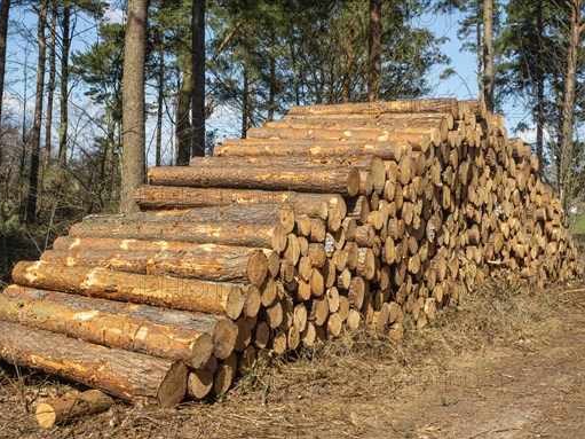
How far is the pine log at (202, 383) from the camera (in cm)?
506.6
